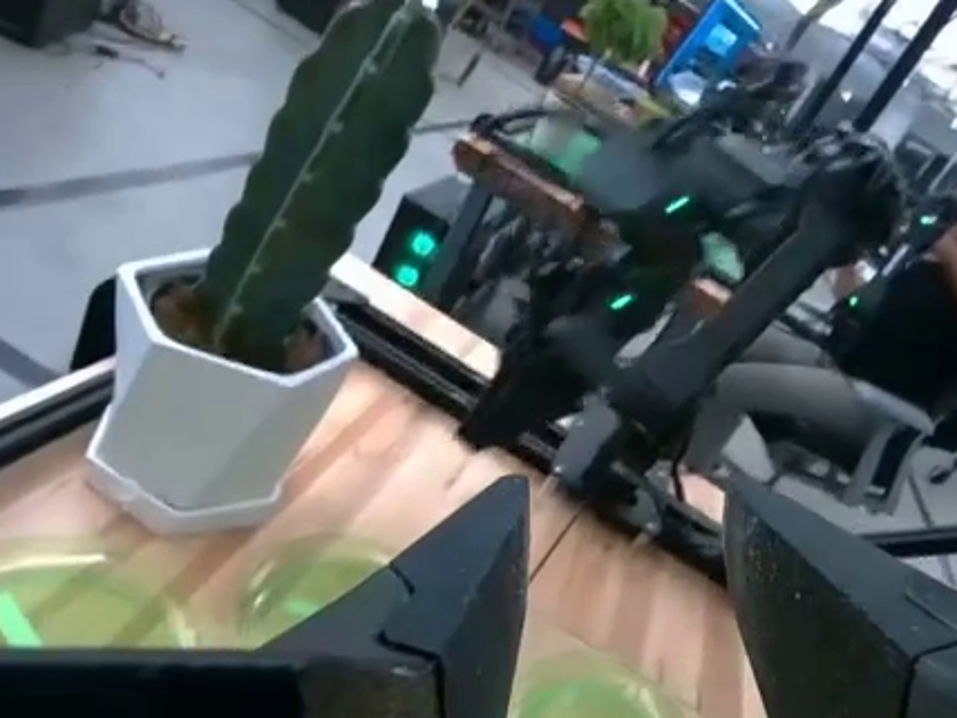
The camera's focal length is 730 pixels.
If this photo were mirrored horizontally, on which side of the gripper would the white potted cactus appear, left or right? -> right
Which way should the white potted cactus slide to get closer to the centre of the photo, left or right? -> right
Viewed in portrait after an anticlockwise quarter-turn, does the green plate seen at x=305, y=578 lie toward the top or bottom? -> bottom
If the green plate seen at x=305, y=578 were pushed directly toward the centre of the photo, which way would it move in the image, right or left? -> right
